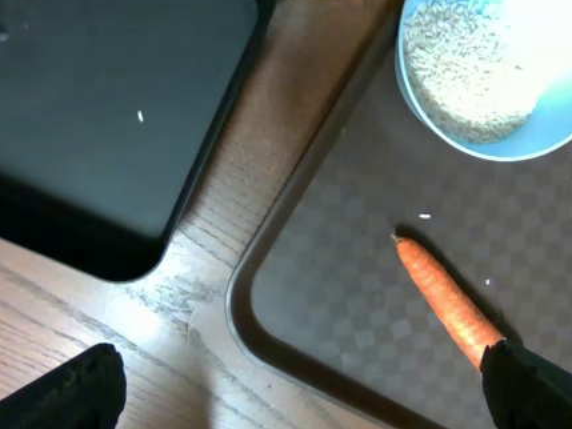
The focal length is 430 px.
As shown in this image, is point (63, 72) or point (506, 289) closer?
point (63, 72)

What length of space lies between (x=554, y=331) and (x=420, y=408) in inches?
4.20

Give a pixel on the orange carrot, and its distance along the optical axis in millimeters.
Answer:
(448,300), 262 millimeters

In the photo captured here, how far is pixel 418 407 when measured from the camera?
0.972 feet

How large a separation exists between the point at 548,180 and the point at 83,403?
0.29 metres

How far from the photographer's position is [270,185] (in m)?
0.27

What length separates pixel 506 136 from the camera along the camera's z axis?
250mm

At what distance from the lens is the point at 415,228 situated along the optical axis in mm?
274

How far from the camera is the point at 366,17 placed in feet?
0.83

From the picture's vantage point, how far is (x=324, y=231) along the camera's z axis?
0.892 feet

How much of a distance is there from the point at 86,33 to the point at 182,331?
187 mm

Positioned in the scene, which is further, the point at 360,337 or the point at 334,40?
the point at 360,337

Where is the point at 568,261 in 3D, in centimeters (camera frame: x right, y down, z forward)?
(19.0, 3.2, 28.3)

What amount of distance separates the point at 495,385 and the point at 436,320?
8.12 inches

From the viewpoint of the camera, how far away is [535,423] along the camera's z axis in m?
0.08

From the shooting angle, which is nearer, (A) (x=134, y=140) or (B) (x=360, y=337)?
(A) (x=134, y=140)

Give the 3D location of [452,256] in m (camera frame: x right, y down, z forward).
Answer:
(0.109, 0.027, 0.278)

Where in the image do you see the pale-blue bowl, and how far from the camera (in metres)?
(512, 60), 0.249 metres

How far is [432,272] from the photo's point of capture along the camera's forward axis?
262 mm
